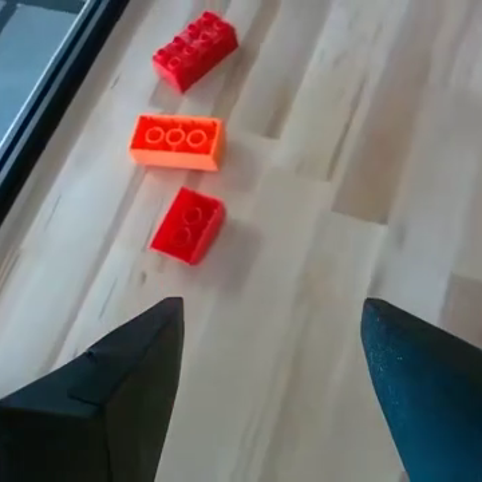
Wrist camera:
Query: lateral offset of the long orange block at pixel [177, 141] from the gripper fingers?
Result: 2.3 inches to the left
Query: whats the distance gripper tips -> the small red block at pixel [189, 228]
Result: 7.2 inches
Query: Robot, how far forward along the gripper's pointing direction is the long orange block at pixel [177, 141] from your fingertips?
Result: 9.0 inches
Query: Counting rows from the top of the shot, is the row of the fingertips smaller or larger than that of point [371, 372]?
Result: smaller
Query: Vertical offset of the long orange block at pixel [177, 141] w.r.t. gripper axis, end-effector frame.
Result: 0.7 inches up
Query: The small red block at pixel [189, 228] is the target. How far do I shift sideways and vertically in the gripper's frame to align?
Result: 1.8 inches to the left and 1.3 inches down
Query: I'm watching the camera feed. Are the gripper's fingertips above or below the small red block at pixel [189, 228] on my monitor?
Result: below
